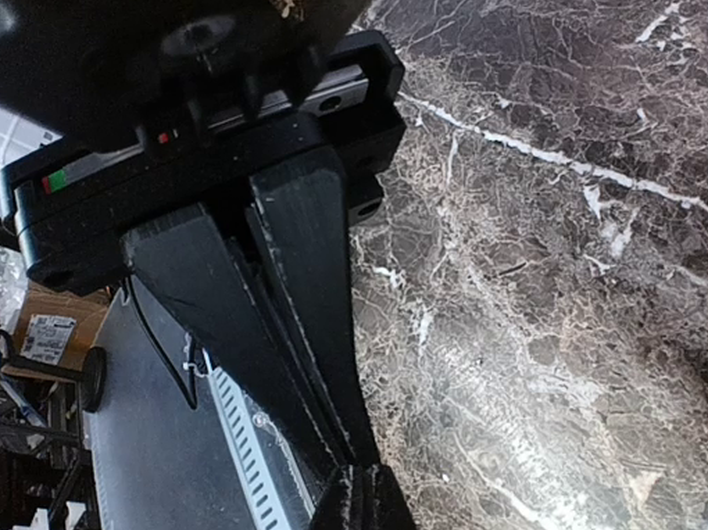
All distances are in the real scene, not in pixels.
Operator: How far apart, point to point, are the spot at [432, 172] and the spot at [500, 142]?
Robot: about 2 in
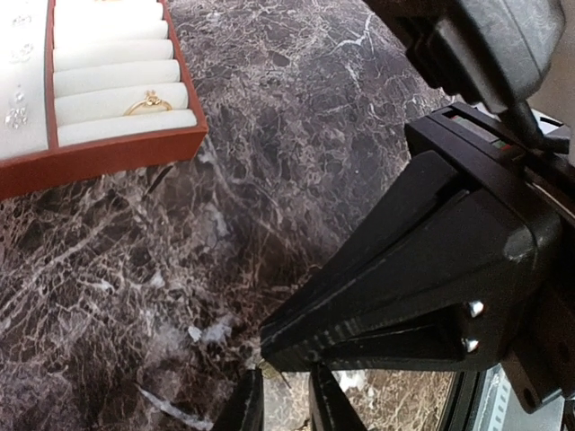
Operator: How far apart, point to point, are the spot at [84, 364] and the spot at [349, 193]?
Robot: about 6 in
